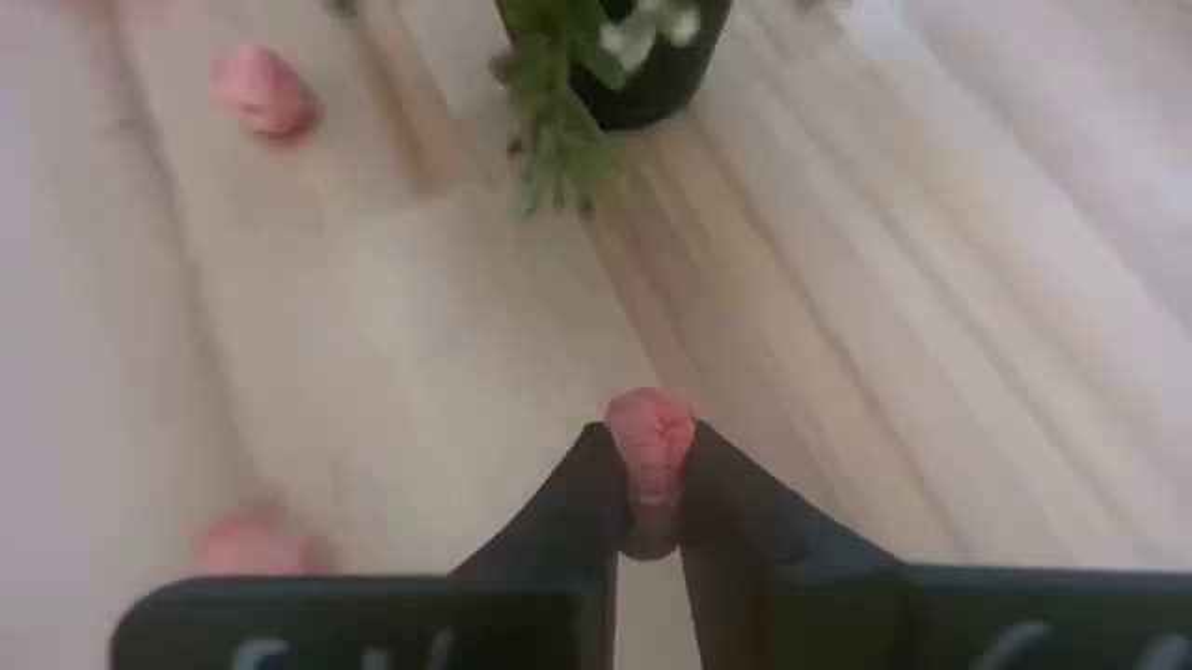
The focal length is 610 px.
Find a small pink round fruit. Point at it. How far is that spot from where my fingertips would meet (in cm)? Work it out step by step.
Where the fingertips would meet: at (647, 441), depth ≈ 10.9 cm
Small pink round fruit: at (257, 90), depth ≈ 20.2 cm
Forward = object depth - fingertip depth = 20.2 - 10.9 = 9.3 cm
Right of the fingertips ≈ -12.2 cm
Down from the fingertips ≈ -10.2 cm
Distance = sqrt(forward^2 + right^2 + down^2) = sqrt(9.3^2 + (-12.2)^2 + (-10.2)^2) = 18.4 cm
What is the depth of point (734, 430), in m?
0.17
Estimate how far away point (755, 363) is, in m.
0.17
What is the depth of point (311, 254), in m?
0.19
